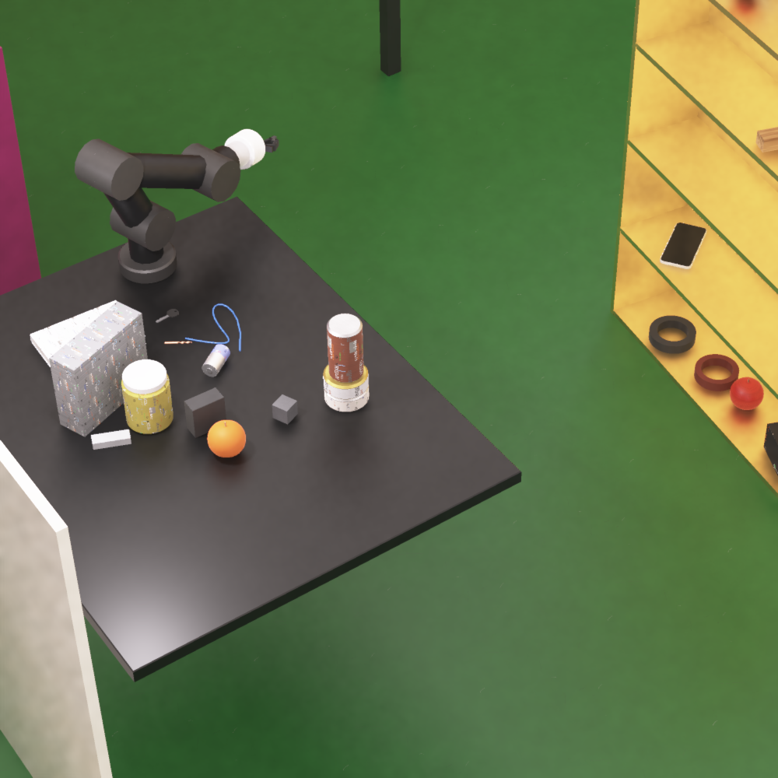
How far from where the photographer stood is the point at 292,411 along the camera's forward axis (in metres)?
3.826

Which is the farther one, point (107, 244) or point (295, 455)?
point (107, 244)

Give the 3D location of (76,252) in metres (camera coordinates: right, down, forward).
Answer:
(-0.806, -0.352, 5.228)

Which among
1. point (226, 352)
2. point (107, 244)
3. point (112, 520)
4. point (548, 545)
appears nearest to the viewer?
point (112, 520)

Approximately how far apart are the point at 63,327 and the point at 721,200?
1493 mm

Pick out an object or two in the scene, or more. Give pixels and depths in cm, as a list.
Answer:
- can [345,348]: 373.9 cm
- box [96,367]: 374.9 cm

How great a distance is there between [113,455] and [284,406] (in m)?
0.332

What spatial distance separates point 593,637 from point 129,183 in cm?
136.1

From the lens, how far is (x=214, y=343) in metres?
3.993

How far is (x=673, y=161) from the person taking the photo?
4593 millimetres

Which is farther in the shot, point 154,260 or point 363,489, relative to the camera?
point 154,260

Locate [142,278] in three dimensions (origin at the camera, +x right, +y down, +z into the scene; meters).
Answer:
(-0.501, -0.224, 4.116)

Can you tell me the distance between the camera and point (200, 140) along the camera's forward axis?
5574mm

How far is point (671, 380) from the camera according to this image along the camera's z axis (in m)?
4.849

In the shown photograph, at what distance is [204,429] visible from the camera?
3800mm

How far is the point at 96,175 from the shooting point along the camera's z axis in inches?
153.23

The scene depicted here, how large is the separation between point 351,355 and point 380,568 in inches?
32.00

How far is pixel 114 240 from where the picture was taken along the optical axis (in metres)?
5.261
